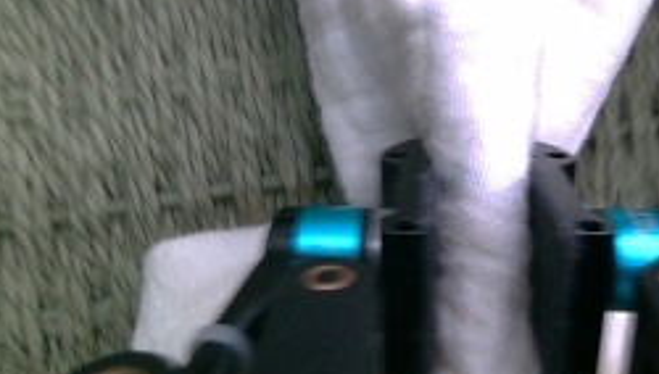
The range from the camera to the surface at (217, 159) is 126 mm.
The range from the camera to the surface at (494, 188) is 86 mm.
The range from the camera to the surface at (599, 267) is 71 mm.
